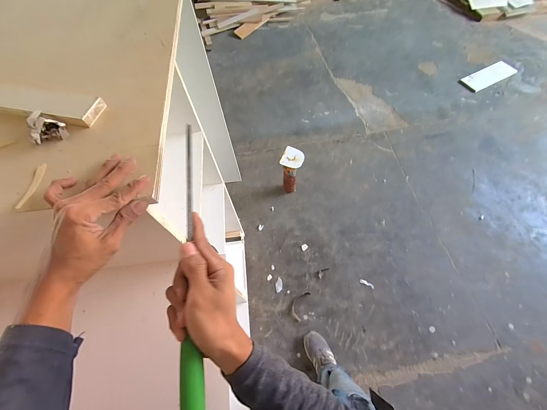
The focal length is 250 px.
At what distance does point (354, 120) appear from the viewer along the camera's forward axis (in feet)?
6.24

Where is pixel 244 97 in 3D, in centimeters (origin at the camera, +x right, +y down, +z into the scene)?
(-23.2, -87.6, 202.4)

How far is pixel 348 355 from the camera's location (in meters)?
1.20

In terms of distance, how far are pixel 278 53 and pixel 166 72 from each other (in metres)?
2.17

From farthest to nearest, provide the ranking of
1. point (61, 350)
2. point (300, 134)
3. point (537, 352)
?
point (300, 134)
point (537, 352)
point (61, 350)

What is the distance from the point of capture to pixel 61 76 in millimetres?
451

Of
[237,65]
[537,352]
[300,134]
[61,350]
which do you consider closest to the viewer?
[61,350]

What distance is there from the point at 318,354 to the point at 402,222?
907 millimetres

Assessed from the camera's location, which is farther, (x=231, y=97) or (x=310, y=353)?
(x=231, y=97)

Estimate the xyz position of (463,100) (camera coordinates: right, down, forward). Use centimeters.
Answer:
(154.2, -84.6, 201.5)

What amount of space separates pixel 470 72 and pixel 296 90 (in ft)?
5.03

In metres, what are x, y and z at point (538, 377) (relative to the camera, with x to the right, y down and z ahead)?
(1.175, 0.768, 1.100)

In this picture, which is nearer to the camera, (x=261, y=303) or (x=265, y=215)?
(x=261, y=303)

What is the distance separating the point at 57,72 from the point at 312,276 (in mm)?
1286

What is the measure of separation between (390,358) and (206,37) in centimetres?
290.1

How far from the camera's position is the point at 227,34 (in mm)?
2392

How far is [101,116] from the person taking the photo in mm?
400

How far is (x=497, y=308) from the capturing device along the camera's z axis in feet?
4.08

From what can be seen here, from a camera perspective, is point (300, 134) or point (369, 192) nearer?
point (369, 192)

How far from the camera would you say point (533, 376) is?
1.11 meters

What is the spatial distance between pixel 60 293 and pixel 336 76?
2402mm

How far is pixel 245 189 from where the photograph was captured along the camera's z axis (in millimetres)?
1655

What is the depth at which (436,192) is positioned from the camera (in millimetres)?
1593
